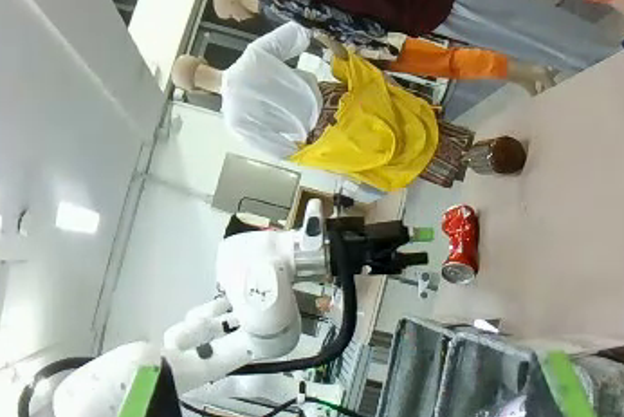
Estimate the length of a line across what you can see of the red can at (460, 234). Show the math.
Actual size ~ 12.5 cm
Edges: (460, 204), (460, 282)
Size in the image = 282 - 204 = 78 px
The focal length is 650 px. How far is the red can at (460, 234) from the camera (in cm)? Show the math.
Distance from the camera = focal length * actual size / size in the image = 650 * 12.5 / 78 = 104.2 cm
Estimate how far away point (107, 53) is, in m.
4.119
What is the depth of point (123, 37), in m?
4.334
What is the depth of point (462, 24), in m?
2.265
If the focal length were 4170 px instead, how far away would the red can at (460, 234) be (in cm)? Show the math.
Distance from the camera = focal length * actual size / size in the image = 4170 * 12.5 / 78 = 668.3 cm
